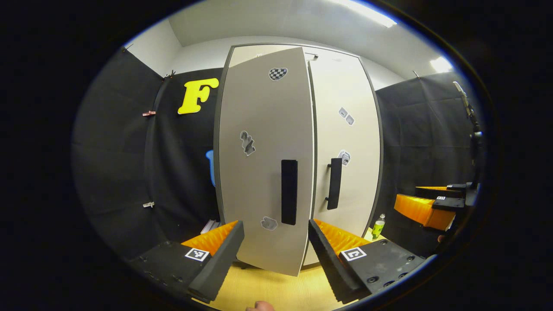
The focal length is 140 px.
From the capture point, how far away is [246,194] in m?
0.34

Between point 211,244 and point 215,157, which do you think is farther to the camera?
point 215,157

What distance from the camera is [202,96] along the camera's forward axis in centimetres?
81.7

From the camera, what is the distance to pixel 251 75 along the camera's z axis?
12.58 inches

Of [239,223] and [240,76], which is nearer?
[239,223]

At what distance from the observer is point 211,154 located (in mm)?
850

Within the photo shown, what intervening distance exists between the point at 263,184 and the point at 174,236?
108.9 cm

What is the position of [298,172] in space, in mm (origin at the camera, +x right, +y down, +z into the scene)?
(45, 36, 273)

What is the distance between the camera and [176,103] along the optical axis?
0.77m

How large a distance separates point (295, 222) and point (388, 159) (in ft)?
3.46

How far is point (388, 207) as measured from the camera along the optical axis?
0.75 metres

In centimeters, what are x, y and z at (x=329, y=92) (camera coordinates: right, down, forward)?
(12.6, -17.4, 27.8)

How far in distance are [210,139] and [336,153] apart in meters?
0.81

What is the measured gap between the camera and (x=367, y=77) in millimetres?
333

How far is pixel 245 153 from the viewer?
0.33m

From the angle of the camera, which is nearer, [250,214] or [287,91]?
[287,91]

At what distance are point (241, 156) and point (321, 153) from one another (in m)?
0.19

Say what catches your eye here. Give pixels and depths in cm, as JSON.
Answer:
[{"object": "small bottle", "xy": [378, 225], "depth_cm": 53.3}, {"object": "shoe cabinet", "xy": [298, 160], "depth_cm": 27.3}]
